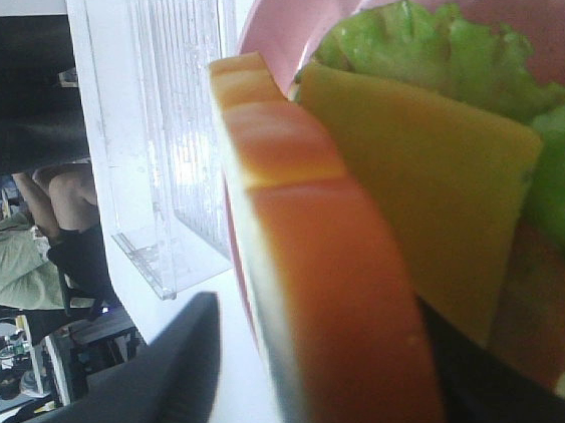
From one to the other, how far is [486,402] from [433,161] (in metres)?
0.063

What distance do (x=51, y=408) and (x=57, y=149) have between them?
1.979 metres

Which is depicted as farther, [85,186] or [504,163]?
[85,186]

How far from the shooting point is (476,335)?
0.395 ft

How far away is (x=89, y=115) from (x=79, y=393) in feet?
7.131

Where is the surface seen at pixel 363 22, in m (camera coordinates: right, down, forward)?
(0.023, -0.053, 0.139)

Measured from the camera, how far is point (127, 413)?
0.073m

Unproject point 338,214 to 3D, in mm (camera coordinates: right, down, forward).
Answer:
(9, 0, 81)

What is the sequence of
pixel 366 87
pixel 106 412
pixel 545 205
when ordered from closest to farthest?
1. pixel 106 412
2. pixel 545 205
3. pixel 366 87

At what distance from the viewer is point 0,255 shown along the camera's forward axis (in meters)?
1.765

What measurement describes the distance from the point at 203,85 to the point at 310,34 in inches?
5.35

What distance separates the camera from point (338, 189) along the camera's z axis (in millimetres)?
85

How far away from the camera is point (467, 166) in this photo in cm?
11.3

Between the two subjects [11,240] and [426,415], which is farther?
[11,240]

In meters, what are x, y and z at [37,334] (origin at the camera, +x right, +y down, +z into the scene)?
(-0.984, 0.493, 2.075)

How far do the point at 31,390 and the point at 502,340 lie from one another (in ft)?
11.065

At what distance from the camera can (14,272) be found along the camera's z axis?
179.2cm

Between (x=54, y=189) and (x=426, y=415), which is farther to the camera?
(x=54, y=189)

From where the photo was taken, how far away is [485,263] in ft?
0.376

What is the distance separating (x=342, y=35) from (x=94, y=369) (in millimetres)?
3118

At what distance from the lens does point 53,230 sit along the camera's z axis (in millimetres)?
1798

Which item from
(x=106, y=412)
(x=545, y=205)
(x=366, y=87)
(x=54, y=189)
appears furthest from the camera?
(x=54, y=189)

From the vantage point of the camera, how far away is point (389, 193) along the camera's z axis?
5.10 inches
